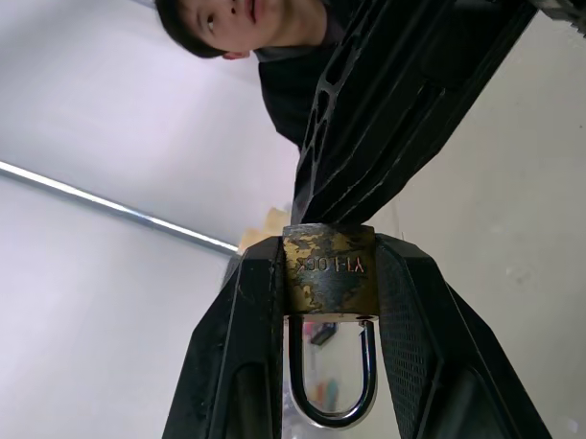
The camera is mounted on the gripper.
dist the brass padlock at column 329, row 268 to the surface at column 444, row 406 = 39 millimetres
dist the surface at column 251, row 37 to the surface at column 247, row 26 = 26 millimetres
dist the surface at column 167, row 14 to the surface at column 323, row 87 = 669 millimetres
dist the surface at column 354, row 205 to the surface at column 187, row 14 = 673 millimetres
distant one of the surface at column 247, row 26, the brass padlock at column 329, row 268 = The surface at column 247, row 26
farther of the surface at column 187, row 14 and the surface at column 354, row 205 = The surface at column 187, row 14
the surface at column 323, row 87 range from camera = 101 millimetres
